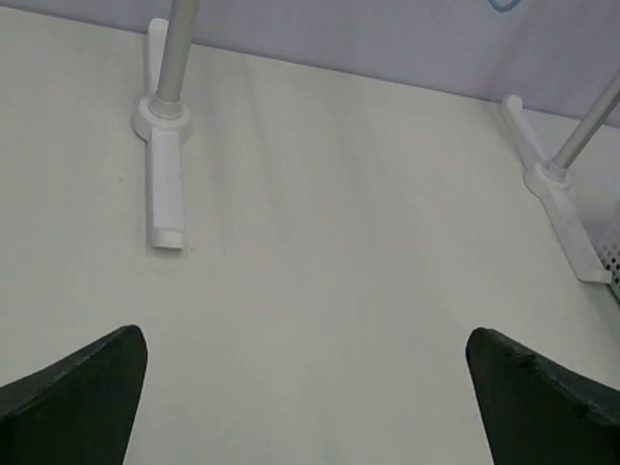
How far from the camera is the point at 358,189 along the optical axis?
660 millimetres

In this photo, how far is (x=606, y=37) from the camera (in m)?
0.871

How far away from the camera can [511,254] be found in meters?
0.667

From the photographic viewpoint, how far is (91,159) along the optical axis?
1.851ft

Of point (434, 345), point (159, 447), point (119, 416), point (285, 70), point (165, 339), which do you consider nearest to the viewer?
point (119, 416)

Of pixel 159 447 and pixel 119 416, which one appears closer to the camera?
pixel 119 416

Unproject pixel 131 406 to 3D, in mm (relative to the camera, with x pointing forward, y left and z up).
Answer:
(137, 45, -44)

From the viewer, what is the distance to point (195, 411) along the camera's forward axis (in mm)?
418

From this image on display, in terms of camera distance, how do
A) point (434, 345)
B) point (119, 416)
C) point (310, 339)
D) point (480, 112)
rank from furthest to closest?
point (480, 112) > point (434, 345) > point (310, 339) > point (119, 416)

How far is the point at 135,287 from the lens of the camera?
18.83 inches

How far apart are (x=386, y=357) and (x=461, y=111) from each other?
50.0 centimetres

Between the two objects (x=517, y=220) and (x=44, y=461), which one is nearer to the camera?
(x=44, y=461)

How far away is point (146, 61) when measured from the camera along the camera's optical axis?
0.687 m

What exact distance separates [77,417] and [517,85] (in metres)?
0.936

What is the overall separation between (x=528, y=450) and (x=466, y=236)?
573 millimetres

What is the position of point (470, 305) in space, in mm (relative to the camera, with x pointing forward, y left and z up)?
(586, -172, -79)

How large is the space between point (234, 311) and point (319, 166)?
0.243 m

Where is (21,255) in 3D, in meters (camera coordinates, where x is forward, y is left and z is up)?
(0.466, 0.242, -0.020)

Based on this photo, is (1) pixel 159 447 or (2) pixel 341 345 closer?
(1) pixel 159 447

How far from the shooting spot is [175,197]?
53.5 centimetres

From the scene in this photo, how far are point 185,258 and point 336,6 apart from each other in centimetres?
43.6

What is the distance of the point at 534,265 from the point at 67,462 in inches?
25.49

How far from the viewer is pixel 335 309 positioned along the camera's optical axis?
0.527m
